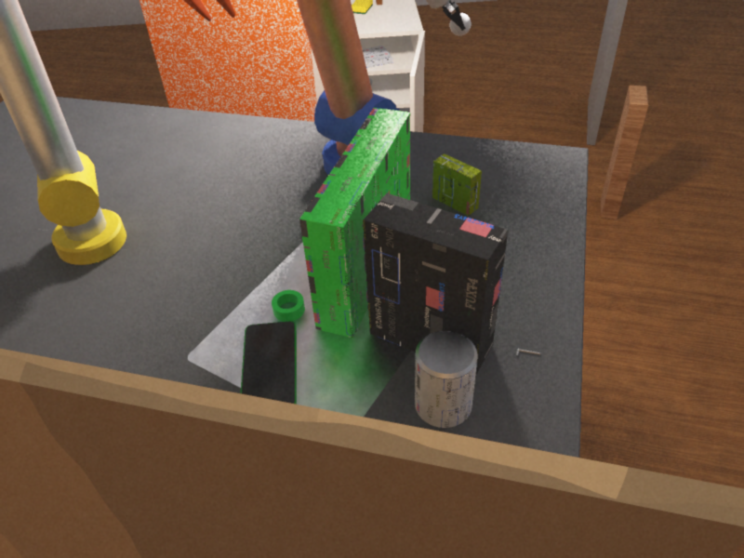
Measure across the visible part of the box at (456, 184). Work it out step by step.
True span ≈ 8.7 cm
Opposite edges: (433, 174), (479, 195)
Apparent span = √((479 - 433)² + (195 - 174)²) = 51 px
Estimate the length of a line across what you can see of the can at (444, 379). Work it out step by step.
True span ≈ 7.1 cm
Opposite edges: (415, 379), (474, 379)
Apparent span = 474 - 415 = 59 px
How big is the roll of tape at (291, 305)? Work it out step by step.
True span ≈ 4.6 cm
Opposite edges: (273, 307), (303, 304)
Apparent span = √((303 - 273)² + (307 - 304)²) = 30 px
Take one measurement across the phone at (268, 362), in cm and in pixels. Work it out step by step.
True span ≈ 7.4 cm
Opposite edges: (243, 362), (296, 362)
Apparent span = 296 - 243 = 53 px
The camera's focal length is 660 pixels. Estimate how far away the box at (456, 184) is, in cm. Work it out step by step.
Depth = focal length · true span / apparent span = 660 · 8.7 / 51 = 112.6 cm
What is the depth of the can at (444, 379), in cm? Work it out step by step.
Depth = focal length · true span / apparent span = 660 · 7.1 / 59 = 79.4 cm
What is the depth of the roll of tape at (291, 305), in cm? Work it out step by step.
Depth = focal length · true span / apparent span = 660 · 4.6 / 30 = 101.2 cm
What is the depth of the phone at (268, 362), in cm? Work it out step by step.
Depth = focal length · true span / apparent span = 660 · 7.4 / 53 = 92.2 cm
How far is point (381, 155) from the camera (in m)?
0.92
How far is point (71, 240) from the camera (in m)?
1.09
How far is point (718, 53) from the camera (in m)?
3.54
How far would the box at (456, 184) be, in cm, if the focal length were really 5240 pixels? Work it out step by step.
Depth = focal length · true span / apparent span = 5240 · 8.7 / 51 = 893.9 cm
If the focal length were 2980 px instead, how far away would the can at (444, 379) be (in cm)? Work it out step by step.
Depth = focal length · true span / apparent span = 2980 · 7.1 / 59 = 358.6 cm
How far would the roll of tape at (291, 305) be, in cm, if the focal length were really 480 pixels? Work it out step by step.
Depth = focal length · true span / apparent span = 480 · 4.6 / 30 = 73.6 cm
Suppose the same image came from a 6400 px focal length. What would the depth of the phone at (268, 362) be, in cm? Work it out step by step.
Depth = focal length · true span / apparent span = 6400 · 7.4 / 53 = 893.6 cm
